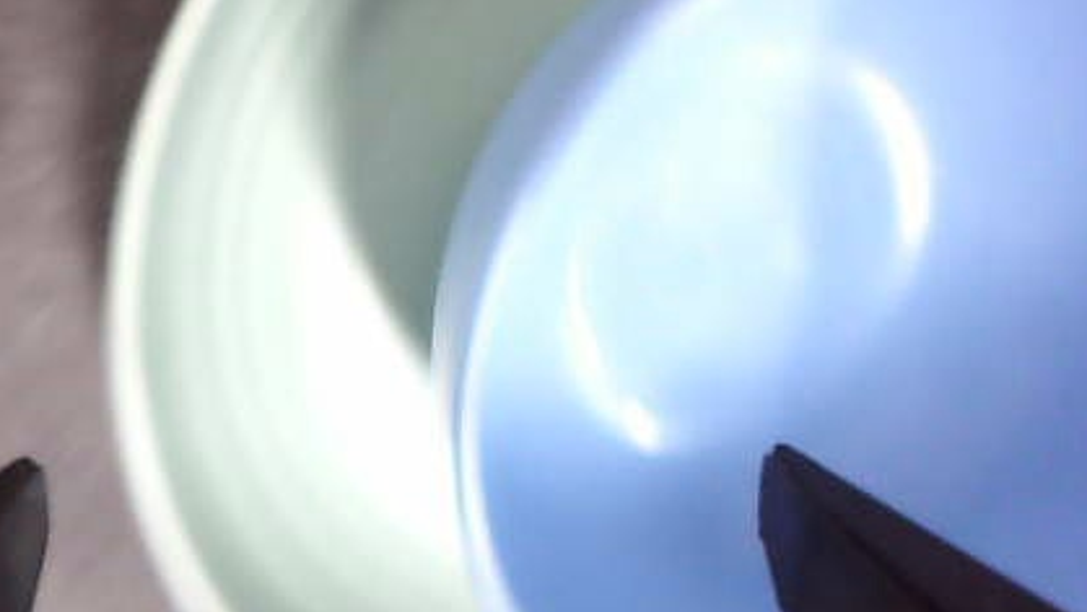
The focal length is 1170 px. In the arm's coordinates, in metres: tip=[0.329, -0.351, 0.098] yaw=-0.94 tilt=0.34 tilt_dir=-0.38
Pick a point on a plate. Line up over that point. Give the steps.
Plate: at (260, 361)
Spot straight below the gripper: (296, 323)
Offset right in the image ≈ -0.006 m
Offset up in the image ≈ -0.006 m
Image right, in the arm's axes = (cos(yaw), sin(yaw)) = (cos(-0.94), sin(-0.94)) = (0.590, -0.808)
Image up, in the arm's axes = (-sin(yaw), cos(yaw)) = (0.808, 0.590)
Move = offset right × image right + offset up × image up = -0.006 × (0.590, -0.808) + (-0.006) × (0.808, 0.590) = (-0.008, 0.001) m
Goal = tip + move = (0.329, -0.351) + (-0.008, 0.001) = (0.321, -0.350) m
Length of the move = √((-0.008)² + 0.001²) = 0.008 m
Lined up already (within 0.02 m)? 0.008 < 0.02, so yes
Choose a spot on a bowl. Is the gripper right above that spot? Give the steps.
Bowl: at (854, 304)
Spot straight below the gripper: (296, 323)
Offset right in the image ≈ 0.099 m
Offset up in the image ≈ -0.004 m
Image right, in the arm's axes = (cos(yaw), sin(yaw)) = (cos(-0.94), sin(-0.94)) = (0.590, -0.808)
Image up, in the arm's axes = (-sin(yaw), cos(yaw)) = (0.808, 0.590)
Move = offset right × image right + offset up × image up = 0.099 × (0.590, -0.808) + (-0.004) × (0.808, 0.590) = (0.055, -0.082) m
Goal = tip + move = (0.329, -0.351) + (0.055, -0.082) = (0.384, -0.433) m
Length of the move = √(0.055² + (-0.082)²) = 0.099 m
Lined up (within 0.02 m)? 0.099 ≥ 0.02, so no
